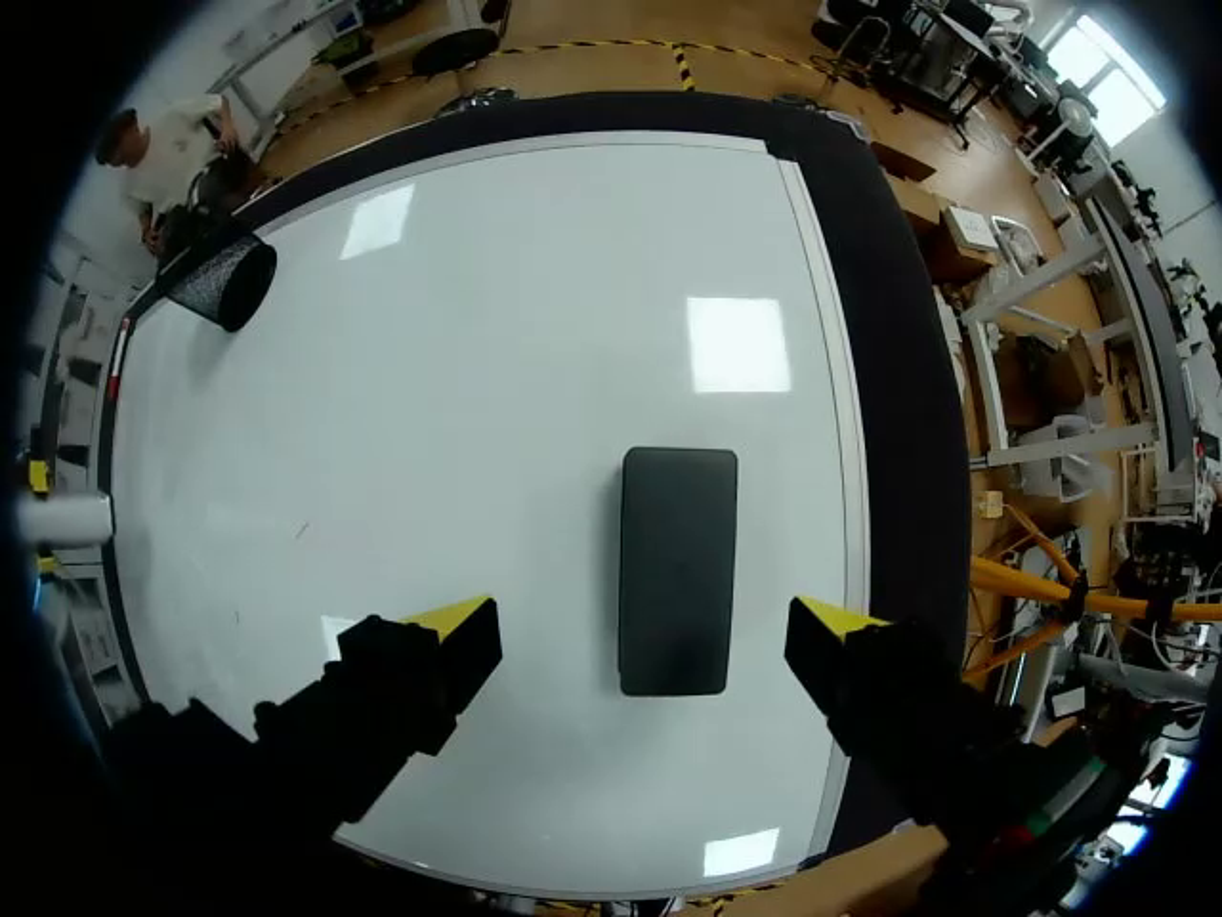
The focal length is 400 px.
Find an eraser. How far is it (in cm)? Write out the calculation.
Location: (678, 566)
Edges: (620, 571), (734, 574)
Span in the image = sqrt((734 - 620)^2 + (574 - 571)^2) = 114 px
True span: about 4.7 cm
Distance from the camera = focal length * true span / span in the image = 400 * 4.7 / 114 = 16.5 cm
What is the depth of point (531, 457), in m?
0.20
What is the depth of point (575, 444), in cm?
19.9
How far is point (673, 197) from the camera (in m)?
0.22
